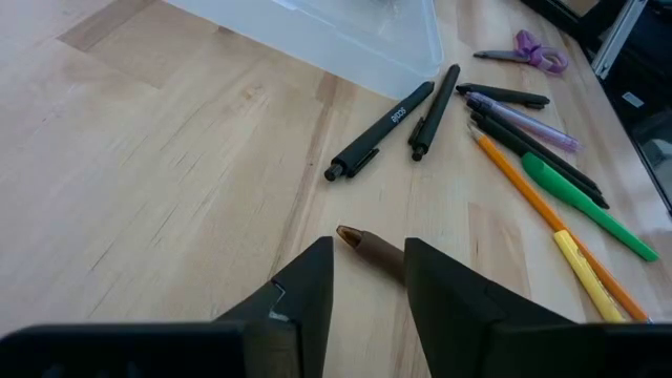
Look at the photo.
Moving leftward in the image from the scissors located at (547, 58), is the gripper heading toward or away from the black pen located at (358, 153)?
toward
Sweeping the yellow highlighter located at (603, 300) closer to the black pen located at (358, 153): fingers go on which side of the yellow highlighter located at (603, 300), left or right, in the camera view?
right
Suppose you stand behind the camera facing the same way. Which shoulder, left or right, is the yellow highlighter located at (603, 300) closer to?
right
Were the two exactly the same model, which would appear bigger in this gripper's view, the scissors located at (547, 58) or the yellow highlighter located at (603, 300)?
the yellow highlighter
